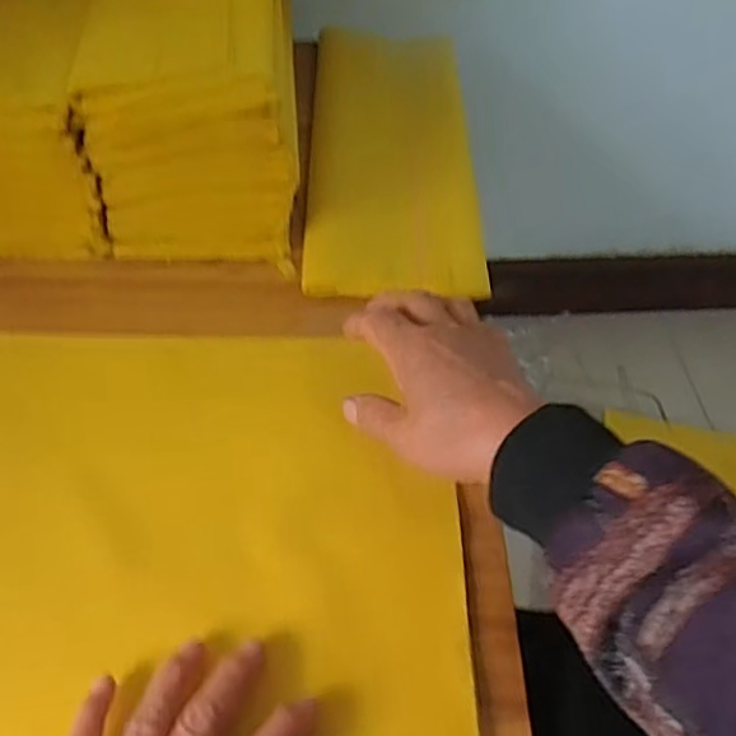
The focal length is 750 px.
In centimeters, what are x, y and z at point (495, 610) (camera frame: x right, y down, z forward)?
(6.6, 12.6, 39.1)

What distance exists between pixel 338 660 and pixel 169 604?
9.1 cm

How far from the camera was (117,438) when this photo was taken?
0.438m

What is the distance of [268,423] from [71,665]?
16.3cm

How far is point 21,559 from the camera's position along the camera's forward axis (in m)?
0.393

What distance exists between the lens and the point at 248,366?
1.546 ft

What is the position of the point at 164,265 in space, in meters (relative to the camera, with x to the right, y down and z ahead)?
(-0.143, -0.072, 0.531)

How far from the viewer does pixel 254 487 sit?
0.428m

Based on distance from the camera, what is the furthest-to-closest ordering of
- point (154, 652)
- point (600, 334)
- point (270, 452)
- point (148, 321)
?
point (600, 334) > point (148, 321) > point (270, 452) > point (154, 652)

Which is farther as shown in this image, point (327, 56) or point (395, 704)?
point (327, 56)

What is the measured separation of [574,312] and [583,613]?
35.18 inches

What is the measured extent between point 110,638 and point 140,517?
2.61 inches

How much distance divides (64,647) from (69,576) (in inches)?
1.44

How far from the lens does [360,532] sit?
410mm

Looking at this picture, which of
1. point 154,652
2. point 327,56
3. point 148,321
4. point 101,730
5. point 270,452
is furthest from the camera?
point 327,56

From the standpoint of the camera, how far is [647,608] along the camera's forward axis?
0.945 feet

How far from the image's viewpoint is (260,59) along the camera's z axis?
0.441 m

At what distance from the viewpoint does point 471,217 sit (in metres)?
0.562

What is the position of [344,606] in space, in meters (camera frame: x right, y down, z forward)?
(-0.012, 0.122, 0.387)

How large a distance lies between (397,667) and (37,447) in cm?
23.4

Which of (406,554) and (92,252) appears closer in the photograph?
(406,554)

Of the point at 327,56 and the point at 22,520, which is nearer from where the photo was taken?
the point at 22,520

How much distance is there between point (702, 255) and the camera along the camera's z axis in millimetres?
1064
